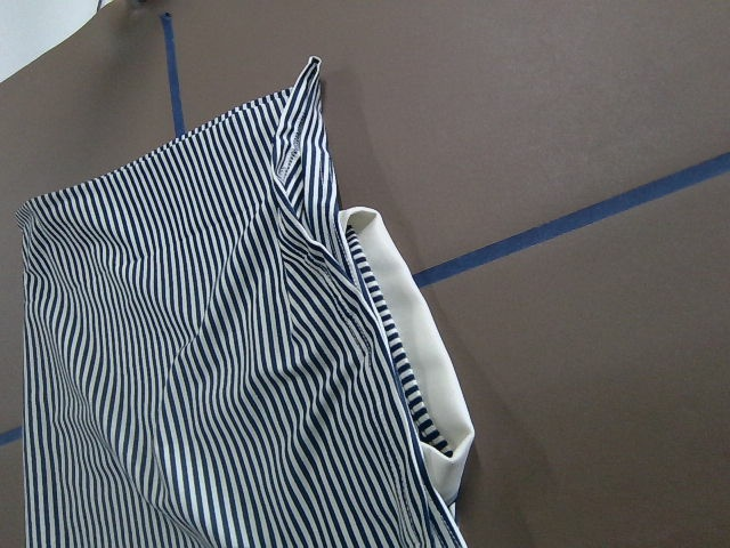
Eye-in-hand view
**Question:** How far away does the point at 57,517 sit from the point where this was shot?
1. 25.4 centimeters
2. 37.3 centimeters
**Answer:** 2.

**Question:** Distance of the point at 639,313 from the lens?
1. 27.1 centimeters
2. 40.5 centimeters
3. 12.1 centimeters
4. 18.1 centimeters
**Answer:** 1.

**Question:** What distance is the point at 412,424 from the camera at?
1. 28.2 centimeters
2. 17.5 centimeters
**Answer:** 1.

